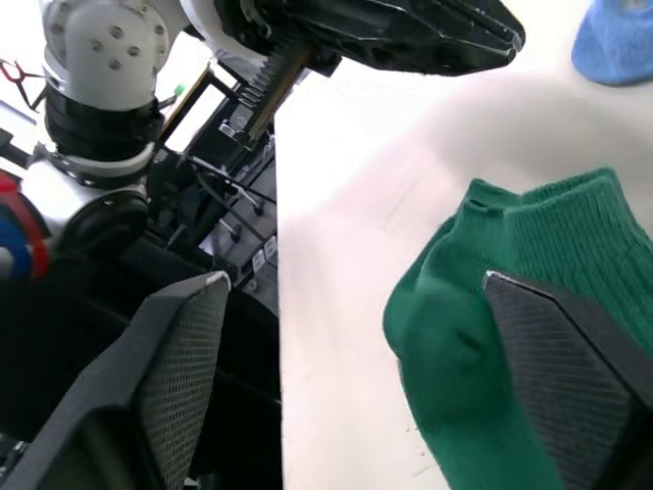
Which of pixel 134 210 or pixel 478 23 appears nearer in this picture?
pixel 478 23

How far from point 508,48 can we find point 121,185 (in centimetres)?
24.9

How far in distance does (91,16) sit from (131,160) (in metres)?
0.10

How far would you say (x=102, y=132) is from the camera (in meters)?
0.23

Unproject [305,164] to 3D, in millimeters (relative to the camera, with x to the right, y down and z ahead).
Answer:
(-20, -84, 416)

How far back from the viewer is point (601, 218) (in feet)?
0.40

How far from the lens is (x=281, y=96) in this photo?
15.4cm

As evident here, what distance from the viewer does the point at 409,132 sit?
0.30 metres

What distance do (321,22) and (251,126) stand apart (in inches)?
1.81

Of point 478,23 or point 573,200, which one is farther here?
point 573,200

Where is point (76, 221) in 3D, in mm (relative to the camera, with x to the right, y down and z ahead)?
(-161, -16, 257)

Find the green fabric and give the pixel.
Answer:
(461, 355)

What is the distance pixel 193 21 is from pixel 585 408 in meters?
0.17

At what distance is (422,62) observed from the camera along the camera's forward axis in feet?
0.37

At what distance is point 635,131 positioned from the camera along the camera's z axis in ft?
0.53

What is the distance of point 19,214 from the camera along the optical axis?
24.5 centimetres

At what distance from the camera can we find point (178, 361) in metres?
0.07
